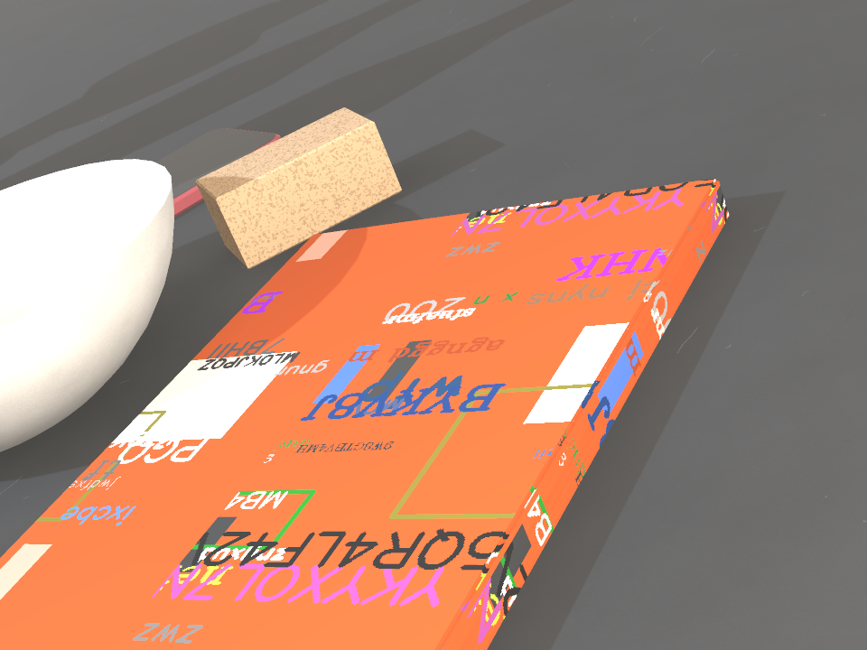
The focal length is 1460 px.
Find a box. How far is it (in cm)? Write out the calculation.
Pixel: (299, 186)
Edges: (217, 227), (383, 144)
Span in the image = √((383 − 217)² + (227 − 144)²) = 186 px
Physical span ≈ 7.9 cm
Depth = focal length × physical span / span in the image = 1460 × 7.9 / 186 = 62.0 cm
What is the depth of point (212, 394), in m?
0.484
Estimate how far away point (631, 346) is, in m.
0.422
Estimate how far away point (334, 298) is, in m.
0.518
